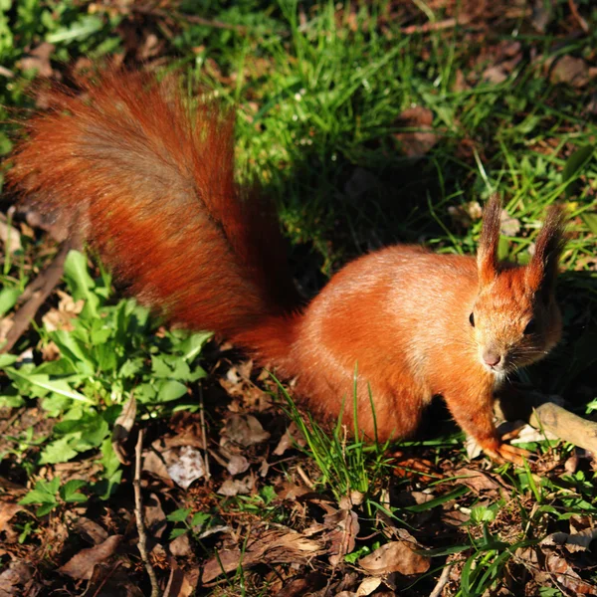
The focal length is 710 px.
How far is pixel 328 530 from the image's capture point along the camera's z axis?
8.23 ft

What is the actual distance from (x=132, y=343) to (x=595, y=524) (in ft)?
6.35

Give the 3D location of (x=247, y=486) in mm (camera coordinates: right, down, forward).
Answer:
(-202, 740, 2818)

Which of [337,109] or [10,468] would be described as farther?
[337,109]

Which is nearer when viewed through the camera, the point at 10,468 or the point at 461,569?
the point at 461,569

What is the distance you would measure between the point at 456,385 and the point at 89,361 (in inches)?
58.8

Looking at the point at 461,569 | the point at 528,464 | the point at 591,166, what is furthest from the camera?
the point at 591,166

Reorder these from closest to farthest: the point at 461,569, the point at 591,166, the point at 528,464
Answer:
the point at 461,569 → the point at 528,464 → the point at 591,166

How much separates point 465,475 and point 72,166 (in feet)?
5.99

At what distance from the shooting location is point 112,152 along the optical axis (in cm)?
248

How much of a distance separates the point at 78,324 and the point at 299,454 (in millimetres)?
1094

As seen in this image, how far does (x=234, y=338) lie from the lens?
291cm

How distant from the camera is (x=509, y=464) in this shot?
106 inches

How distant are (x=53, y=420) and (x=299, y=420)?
1.18 m

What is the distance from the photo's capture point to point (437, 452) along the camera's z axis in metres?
2.86

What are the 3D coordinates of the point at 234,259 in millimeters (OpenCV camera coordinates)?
(-246, -151, 2742)

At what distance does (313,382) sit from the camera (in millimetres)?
2824

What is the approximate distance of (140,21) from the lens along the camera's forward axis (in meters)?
4.61

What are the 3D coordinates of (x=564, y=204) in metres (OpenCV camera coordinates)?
(1.24, -0.44, 3.34)

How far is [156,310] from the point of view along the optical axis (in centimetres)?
270

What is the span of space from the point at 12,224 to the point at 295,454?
2047 mm

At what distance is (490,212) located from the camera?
2.29m

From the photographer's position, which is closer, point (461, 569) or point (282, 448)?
point (461, 569)
